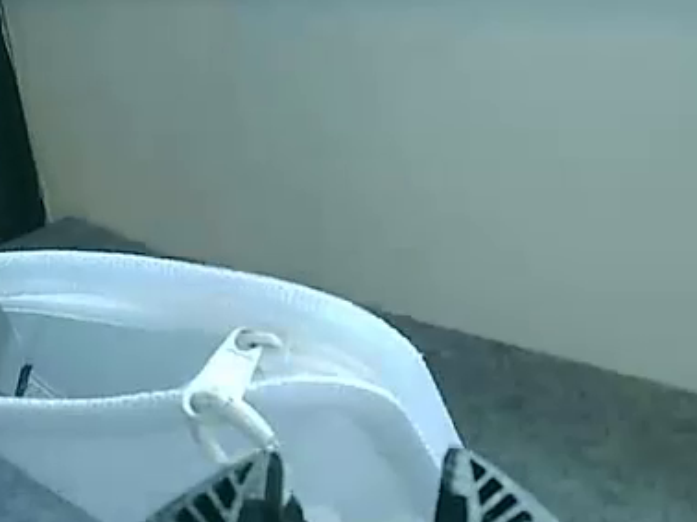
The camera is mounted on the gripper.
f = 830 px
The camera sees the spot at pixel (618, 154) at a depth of 438 mm.
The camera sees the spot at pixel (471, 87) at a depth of 469 mm.
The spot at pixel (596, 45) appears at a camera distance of 421 mm.
